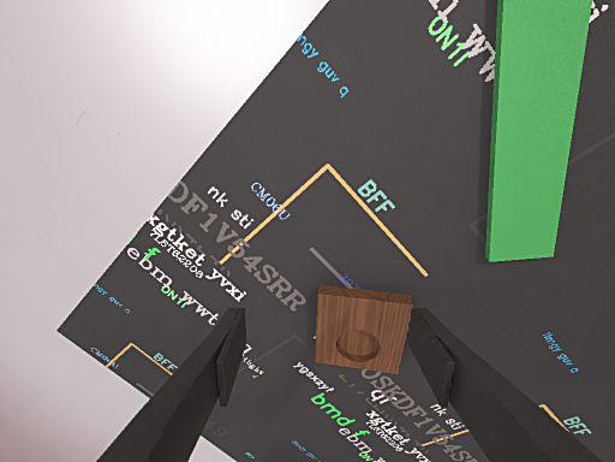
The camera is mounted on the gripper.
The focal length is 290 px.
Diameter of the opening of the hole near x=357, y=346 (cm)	3.0 centimetres
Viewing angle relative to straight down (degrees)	27°
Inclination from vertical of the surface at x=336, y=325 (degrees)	90°
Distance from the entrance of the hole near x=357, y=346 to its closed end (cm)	0.6 centimetres
